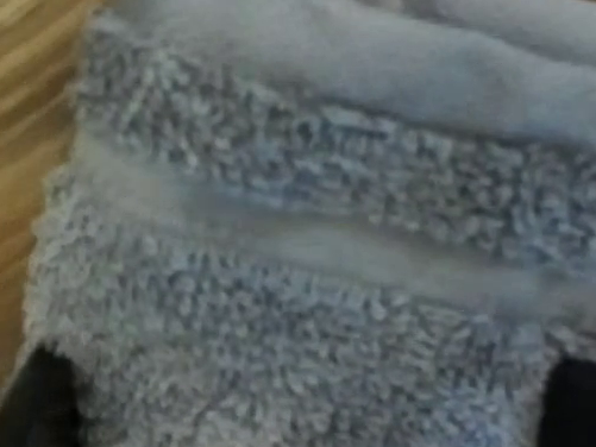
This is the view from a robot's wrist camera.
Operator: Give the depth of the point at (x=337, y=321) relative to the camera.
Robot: 0.141m
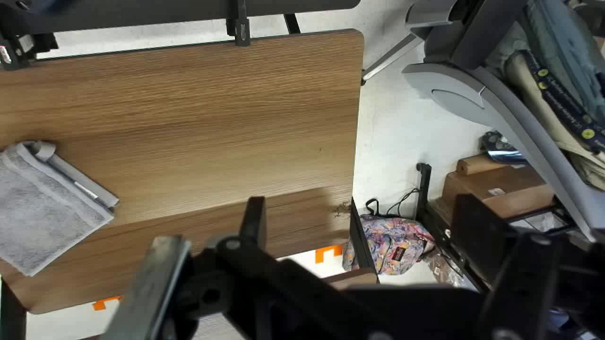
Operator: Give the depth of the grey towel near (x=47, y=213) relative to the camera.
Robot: 0.502m
